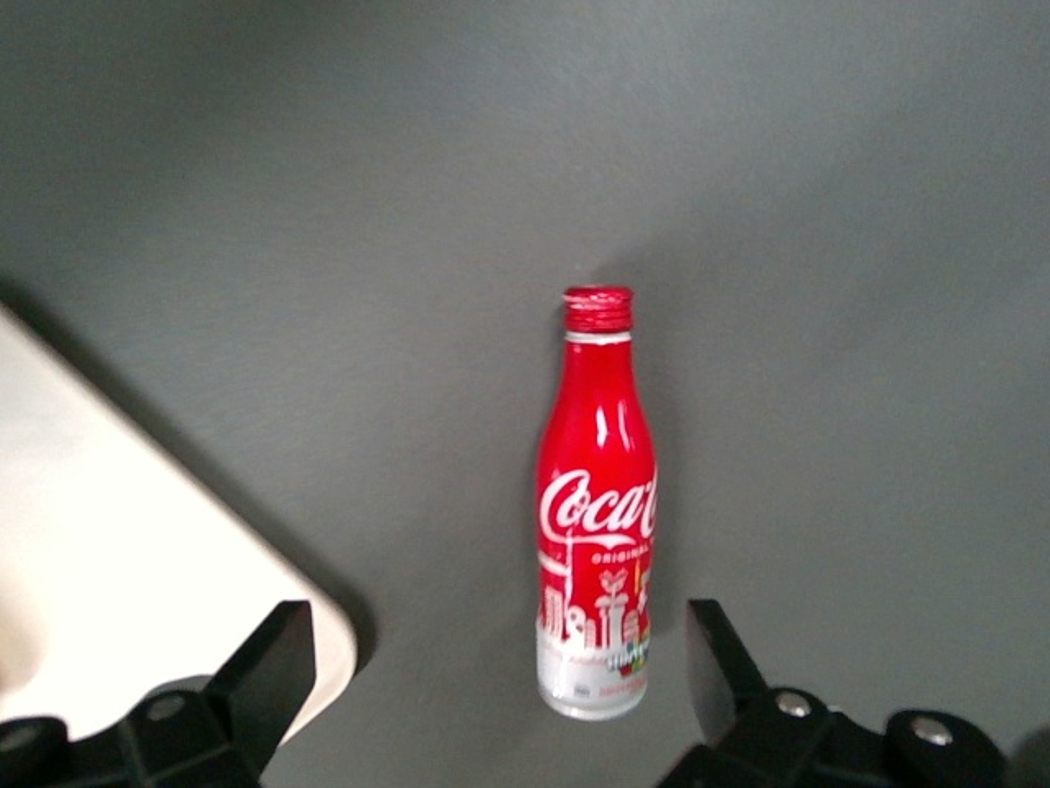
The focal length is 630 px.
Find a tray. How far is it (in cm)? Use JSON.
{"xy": [133, 526], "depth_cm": 30.0}
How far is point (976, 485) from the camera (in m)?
0.30
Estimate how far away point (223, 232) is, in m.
0.27
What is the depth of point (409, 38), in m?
0.26
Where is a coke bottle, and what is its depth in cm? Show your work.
Pixel: (594, 526)
Endpoints: (594, 721), (599, 288)
Size in the image = sqrt((599 - 594)^2 + (721 - 288)^2) = 433 px
Real size: about 18.6 cm
Depth = focal length * real size / size in the image = 630 * 18.6 / 433 = 27.1 cm
